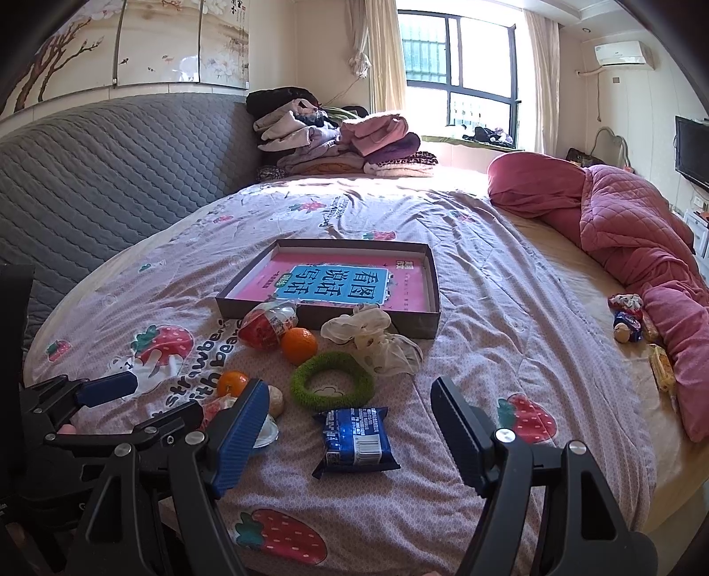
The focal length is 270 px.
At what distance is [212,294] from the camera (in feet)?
1.363

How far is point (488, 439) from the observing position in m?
0.071

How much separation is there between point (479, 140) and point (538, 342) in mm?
3064

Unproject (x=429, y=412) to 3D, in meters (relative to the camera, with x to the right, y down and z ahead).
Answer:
(0.073, 0.095, 0.235)

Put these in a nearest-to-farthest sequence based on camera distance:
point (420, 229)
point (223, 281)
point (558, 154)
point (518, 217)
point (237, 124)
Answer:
point (223, 281)
point (420, 229)
point (518, 217)
point (237, 124)
point (558, 154)

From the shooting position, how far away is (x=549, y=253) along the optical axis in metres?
0.536

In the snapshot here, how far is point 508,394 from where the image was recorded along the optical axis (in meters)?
0.239

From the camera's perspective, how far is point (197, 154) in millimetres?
900

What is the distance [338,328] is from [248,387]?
15.4cm

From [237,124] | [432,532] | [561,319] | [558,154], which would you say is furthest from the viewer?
[558,154]

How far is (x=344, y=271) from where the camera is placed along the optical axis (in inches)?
18.03

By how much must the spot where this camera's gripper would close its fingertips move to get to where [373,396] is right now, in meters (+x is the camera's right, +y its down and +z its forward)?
(0.020, 0.048, 0.126)

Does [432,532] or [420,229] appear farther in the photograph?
[420,229]

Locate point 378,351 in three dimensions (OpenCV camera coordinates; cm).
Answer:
(2.4, 3.6, 23.7)

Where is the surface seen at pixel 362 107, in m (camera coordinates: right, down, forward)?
(0.112, -2.093, 2.233)

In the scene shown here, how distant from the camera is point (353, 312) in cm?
29.4

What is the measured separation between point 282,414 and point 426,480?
0.472ft

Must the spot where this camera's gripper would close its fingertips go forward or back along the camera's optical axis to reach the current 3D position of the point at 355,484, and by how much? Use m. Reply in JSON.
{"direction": "forward", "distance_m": 0.058}

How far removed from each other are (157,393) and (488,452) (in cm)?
32.8

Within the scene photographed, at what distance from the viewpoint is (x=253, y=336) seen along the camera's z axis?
275 millimetres

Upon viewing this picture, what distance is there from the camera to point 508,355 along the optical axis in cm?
28.6

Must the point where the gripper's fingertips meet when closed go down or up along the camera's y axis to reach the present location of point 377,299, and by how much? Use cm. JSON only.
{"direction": "up", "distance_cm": 5.2}

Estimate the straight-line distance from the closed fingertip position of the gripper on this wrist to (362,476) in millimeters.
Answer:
119

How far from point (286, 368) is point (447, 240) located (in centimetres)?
45.9

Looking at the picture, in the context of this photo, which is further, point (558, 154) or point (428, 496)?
point (558, 154)

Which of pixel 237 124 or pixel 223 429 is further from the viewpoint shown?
pixel 237 124

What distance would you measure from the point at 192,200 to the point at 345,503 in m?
1.160
